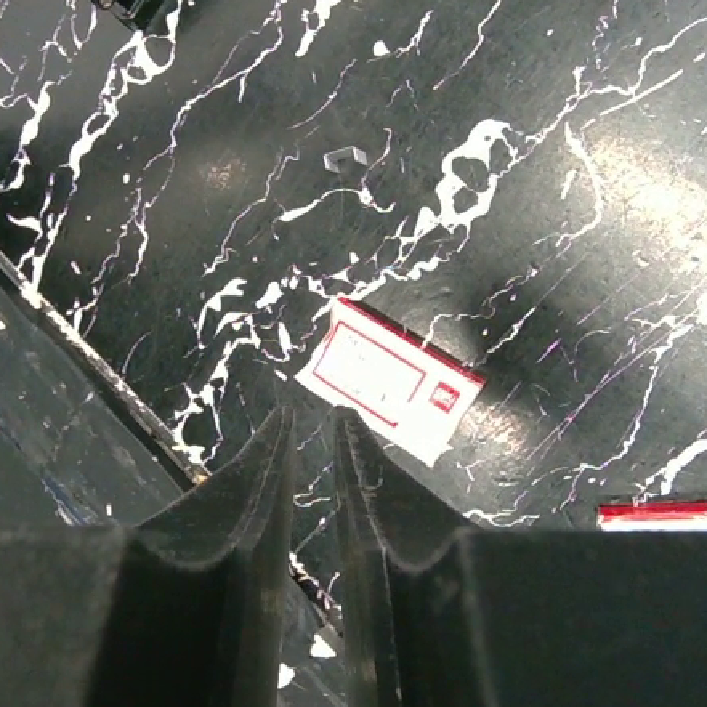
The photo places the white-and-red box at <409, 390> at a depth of 9.8 in.
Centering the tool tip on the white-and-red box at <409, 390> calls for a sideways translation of 1.5 in to the right.
